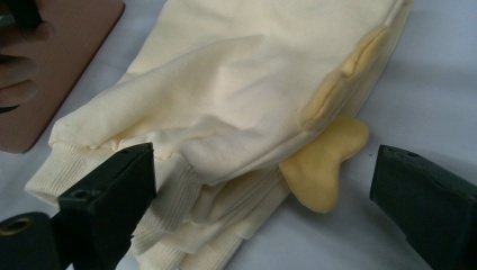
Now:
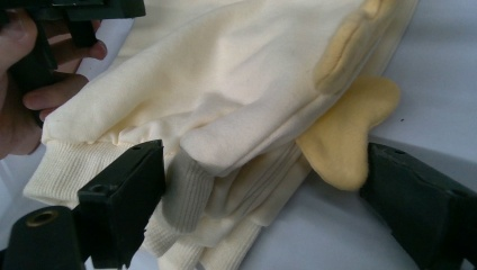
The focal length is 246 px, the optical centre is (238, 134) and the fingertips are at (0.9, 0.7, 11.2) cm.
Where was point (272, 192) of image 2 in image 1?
[255, 208]
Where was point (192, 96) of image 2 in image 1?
[191, 114]
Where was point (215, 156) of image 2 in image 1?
[210, 166]
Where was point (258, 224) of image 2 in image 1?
[239, 236]
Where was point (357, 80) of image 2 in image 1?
[335, 119]
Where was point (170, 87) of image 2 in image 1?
[171, 104]
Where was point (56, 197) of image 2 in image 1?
[53, 193]
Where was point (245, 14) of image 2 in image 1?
[245, 48]
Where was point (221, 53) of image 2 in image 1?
[220, 80]
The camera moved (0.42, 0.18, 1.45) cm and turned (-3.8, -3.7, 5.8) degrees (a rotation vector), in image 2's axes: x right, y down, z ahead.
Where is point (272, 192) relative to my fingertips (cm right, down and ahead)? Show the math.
Same point in image 1: (255, 208)
Lens distortion: small
Corrected for the turn = (255, 208) rotated by (3.8, 3.7, -5.8) degrees = (277, 188)
Parallax in x = 277 - 272 = 5 px, too small to triangulate
Estimated depth ≈ 10.6 cm
Right of the camera = (x - centre x) × depth / focal length = (272 - 238) × 10.6 / 246 = 1.5 cm
Down from the camera = (y - centre y) × depth / focal length = (192 - 134) × 10.6 / 246 = 2.5 cm
From the fingertips = (right, down, depth) - fingertips = (1.5, 2.5, 10.6) - (0.9, 0.7, 11.2) = (0.6, 1.8, -0.6) cm
Between the fingers? maybe
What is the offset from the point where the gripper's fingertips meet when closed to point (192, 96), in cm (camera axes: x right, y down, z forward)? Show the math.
Same point in image 1: (191, 114)
Lens distortion: small
Corrected for the turn = (191, 114) rotated by (3.8, 3.7, -5.8) degrees = (204, 102)
Parallax in x = 204 - 192 = 12 px
Pixels from centre = 204 - 238 = -34 px
Depth = (focal length × move right - pixels from centre × move ahead) / parallax = (246 × 0.42 - (-34) × 1.45) / 12 = (103.32 - (-49.3)) / 12 = 152.62 / 12 = 12.7 cm
Right of the camera = (x - centre x) × depth / focal length = (192 - 238) × 12.7 / 246 = -2.4 cm
Down from the camera = (y - centre y) × depth / focal length = (96 - 134) × 12.7 / 246 = -2.0 cm
From the fingertips = (right, down, depth) - fingertips = (-2.4, -2.0, 12.7) - (0.9, 0.7, 11.2) = (-3.3, -2.7, 1.5) cm
Between the fingers? no
